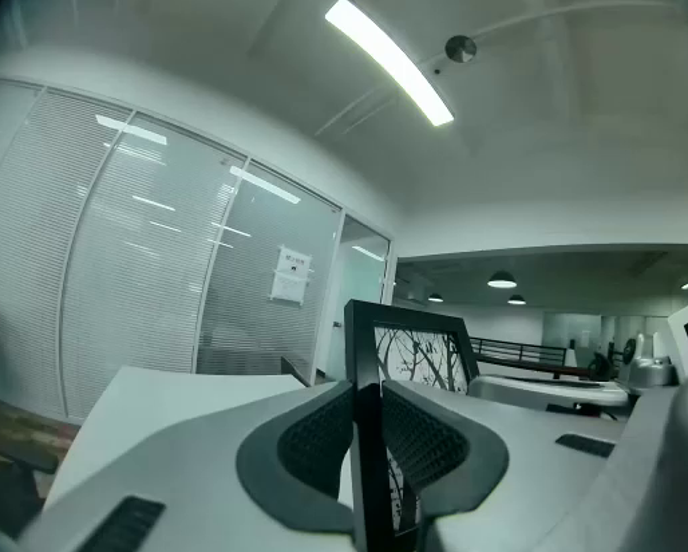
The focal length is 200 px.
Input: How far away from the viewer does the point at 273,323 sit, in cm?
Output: 182.8 cm
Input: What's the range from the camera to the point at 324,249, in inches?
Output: 86.2 in
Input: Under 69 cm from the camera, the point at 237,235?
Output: No
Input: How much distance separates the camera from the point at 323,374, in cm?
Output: 338.1 cm
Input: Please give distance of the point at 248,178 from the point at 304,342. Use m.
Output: 1.658 m
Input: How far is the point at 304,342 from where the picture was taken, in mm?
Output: 2023 mm
